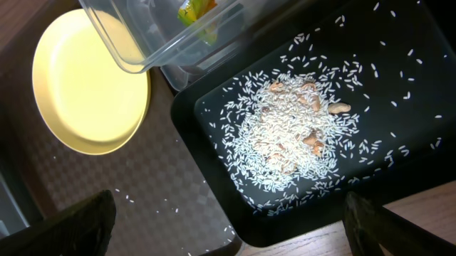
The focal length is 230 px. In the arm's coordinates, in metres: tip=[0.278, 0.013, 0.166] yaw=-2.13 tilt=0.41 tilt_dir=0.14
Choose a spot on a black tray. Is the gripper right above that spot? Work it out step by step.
Black tray: at (422, 171)
Where the gripper would land: (267, 140)
Gap right in the picture ≈ 0.145 m
Gap up in the picture ≈ -0.020 m
Picture right, in the arm's axes = (cos(yaw), sin(yaw)) = (cos(-2.13), sin(-2.13)) = (-0.531, -0.848)
Picture up, in the arm's axes = (-sin(yaw), cos(yaw)) = (0.848, -0.531)
Move = gap right · picture right + gap up · picture up = 0.145 · (-0.531, -0.848) + (-0.020) · (0.848, -0.531) = (-0.094, -0.112) m
Goal = tip + move = (0.278, 0.013) + (-0.094, -0.112) = (0.184, -0.099) m
Length of the move = √((-0.094)² + (-0.112)²) = 0.146 m
Lined up (within 0.02 m)? 0.146 ≥ 0.02, so no
